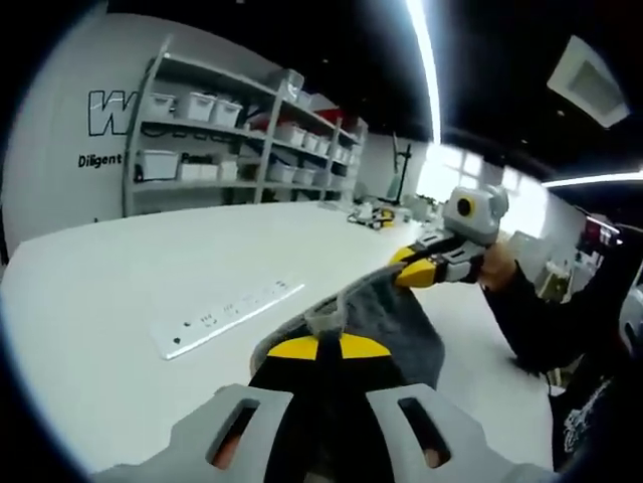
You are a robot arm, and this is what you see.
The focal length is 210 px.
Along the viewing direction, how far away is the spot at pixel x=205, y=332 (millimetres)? That's 230 mm.
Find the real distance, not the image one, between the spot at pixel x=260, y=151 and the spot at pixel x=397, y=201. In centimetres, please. It's about 208.5 cm.
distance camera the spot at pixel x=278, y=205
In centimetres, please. Depth: 110.0 cm.
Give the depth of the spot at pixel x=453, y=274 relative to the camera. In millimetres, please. Approximately 215 mm.
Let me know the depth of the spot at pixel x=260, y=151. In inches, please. About 112.5 in from the camera.
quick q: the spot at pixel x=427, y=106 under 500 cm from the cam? Yes
